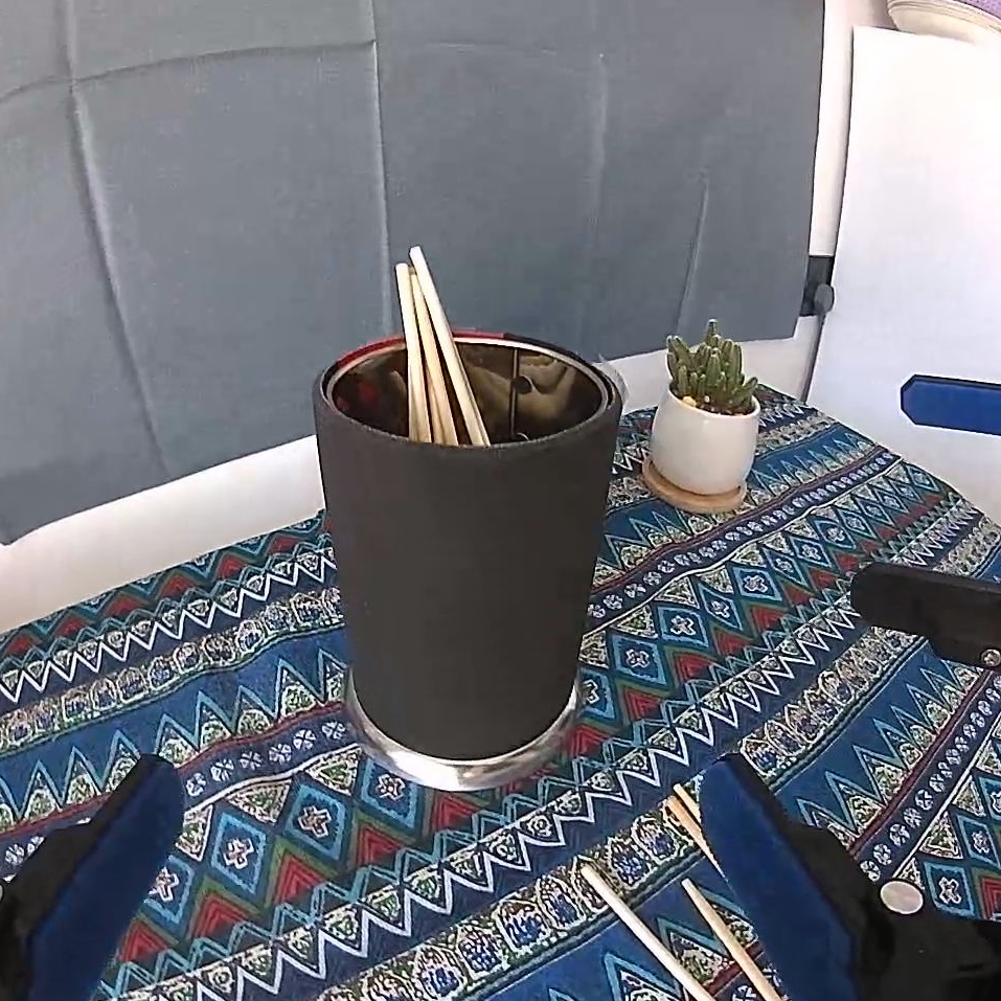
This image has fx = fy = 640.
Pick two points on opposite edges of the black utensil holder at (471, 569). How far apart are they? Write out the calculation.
Physical size ≈ 19.5 cm
Opposite edges: (462, 334), (496, 783)
Size in pixels = √((496 − 462)² + (783 − 334)²) = 450 px
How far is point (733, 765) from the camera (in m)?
0.101
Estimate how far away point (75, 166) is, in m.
0.294
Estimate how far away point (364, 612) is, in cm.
24.0
